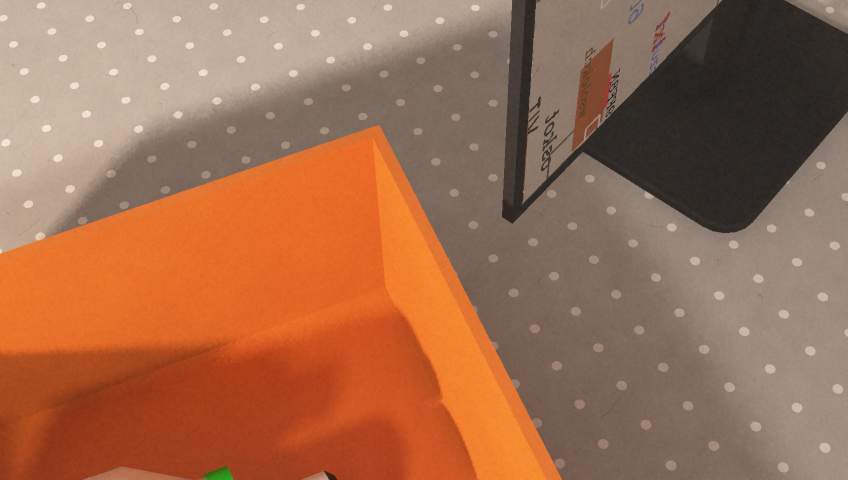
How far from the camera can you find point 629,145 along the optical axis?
0.978 metres

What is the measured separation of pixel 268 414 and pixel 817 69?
49.3 cm

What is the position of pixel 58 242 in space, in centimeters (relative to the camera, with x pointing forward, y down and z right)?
(74.8, 0.1, -20.6)

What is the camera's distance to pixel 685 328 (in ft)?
2.962

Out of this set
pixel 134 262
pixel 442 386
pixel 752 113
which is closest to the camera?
pixel 134 262

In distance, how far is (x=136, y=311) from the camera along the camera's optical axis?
0.828m

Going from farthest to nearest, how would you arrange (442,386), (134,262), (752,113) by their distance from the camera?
(752,113), (442,386), (134,262)

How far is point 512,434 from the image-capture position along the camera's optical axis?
2.297 feet

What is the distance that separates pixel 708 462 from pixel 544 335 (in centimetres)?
13.7

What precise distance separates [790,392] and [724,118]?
224 millimetres

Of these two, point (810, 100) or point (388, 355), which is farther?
point (810, 100)

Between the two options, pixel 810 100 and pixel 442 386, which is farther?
pixel 810 100

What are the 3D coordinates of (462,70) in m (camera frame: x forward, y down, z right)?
(1.036, -0.132, 0.030)

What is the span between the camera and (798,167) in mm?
970

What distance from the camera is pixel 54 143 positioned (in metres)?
1.004

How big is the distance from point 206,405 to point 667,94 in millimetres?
415

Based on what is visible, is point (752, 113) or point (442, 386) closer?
point (442, 386)

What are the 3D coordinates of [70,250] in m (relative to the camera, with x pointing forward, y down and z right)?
(0.755, 0.006, -0.201)

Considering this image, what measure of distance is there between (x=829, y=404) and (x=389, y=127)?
1.231 feet

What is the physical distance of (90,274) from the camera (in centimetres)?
78.0

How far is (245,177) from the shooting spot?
2.527 ft

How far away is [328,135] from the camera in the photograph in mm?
1003

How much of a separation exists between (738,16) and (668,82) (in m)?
0.071
